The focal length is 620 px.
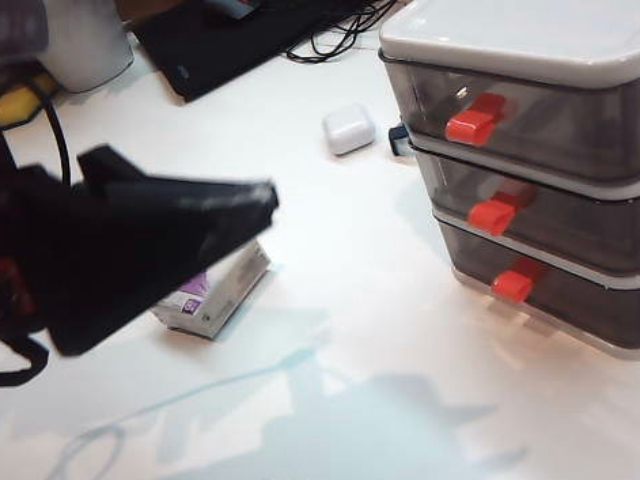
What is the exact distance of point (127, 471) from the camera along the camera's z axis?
14.24 inches

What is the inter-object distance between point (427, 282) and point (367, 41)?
414 mm

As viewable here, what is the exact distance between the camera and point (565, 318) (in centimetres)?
31.8

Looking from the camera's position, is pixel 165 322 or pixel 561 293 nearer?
pixel 561 293

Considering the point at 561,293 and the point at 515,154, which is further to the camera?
the point at 561,293

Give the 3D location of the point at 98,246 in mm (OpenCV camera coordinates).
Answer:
(-76, 2, 215)

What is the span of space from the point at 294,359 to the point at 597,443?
0.179m

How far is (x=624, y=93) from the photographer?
21.2 centimetres

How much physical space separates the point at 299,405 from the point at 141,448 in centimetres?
10.2

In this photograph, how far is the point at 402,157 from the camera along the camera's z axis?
0.510 m

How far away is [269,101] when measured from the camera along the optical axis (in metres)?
0.695

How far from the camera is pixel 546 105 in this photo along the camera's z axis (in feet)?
0.773

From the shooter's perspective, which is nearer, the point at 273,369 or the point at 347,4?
the point at 273,369

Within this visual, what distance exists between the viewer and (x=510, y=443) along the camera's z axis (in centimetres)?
28.7

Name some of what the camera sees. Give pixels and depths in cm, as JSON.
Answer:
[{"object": "white plant pot", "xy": [72, 29], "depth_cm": 89.7}, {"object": "black bag", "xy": [257, 8], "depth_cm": 86.0}]

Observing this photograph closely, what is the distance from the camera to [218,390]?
385 millimetres

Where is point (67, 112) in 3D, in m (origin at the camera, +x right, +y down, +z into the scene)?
(-0.366, -0.185, 0.923)

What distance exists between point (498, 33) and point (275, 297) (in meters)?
0.244
